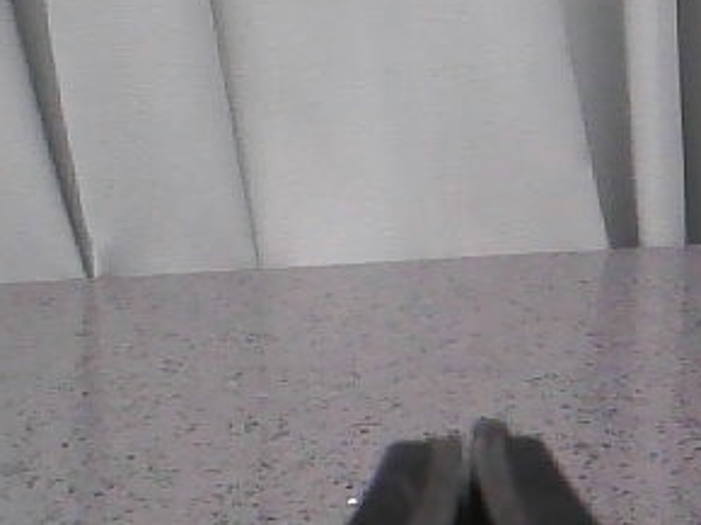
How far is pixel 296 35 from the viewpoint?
24.39 inches

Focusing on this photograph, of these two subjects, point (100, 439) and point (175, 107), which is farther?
point (175, 107)

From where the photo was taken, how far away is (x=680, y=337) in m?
0.49

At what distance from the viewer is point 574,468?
38.8 centimetres

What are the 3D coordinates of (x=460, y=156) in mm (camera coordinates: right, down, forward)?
(58, -56, 624)

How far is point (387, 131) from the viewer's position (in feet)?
2.05

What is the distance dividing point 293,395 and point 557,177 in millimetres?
225

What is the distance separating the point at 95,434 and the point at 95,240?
208 millimetres

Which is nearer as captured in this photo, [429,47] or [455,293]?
[455,293]

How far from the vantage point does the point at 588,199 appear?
0.63 meters

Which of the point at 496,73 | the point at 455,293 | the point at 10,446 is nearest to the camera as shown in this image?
the point at 10,446

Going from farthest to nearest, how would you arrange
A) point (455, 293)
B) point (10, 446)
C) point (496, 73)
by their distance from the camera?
point (496, 73) > point (455, 293) > point (10, 446)

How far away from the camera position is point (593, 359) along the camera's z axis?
18.78 inches

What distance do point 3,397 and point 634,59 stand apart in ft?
1.15

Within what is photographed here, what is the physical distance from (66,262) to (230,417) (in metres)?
0.23

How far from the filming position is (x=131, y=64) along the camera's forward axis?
1.990 ft

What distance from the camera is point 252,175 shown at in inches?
25.13

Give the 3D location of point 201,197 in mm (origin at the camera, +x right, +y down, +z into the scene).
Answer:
(-77, -34, 630)

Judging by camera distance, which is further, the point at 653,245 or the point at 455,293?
the point at 653,245

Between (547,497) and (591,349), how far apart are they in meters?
0.40

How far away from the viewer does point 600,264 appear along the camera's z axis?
60.1 cm

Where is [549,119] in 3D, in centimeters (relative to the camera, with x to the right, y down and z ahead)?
(10.5, -7.5, 61.5)

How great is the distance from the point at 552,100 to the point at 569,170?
39 mm
